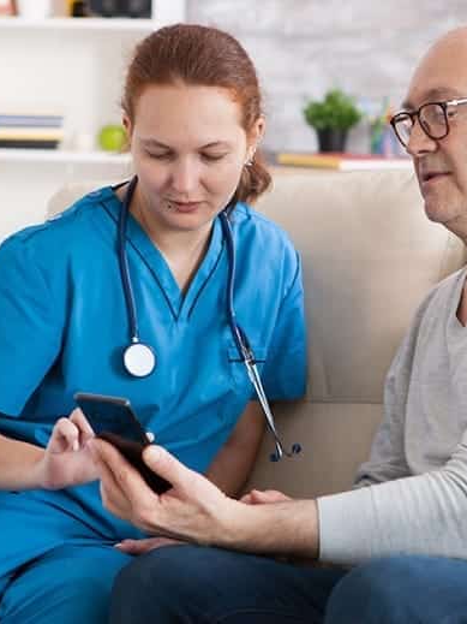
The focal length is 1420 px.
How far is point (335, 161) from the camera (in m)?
3.94
